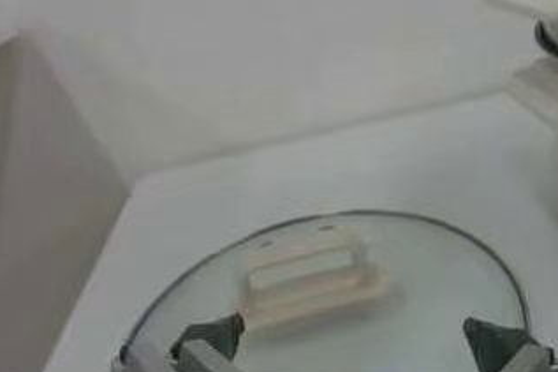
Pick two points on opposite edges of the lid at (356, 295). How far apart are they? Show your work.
True span ≈ 27.4 cm
Opposite edges: (165, 292), (522, 298)
Span in the image = √((522 − 165)² + (298 − 292)²) = 357 px
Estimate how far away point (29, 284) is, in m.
0.78
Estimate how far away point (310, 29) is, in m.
0.66
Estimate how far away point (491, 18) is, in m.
0.67
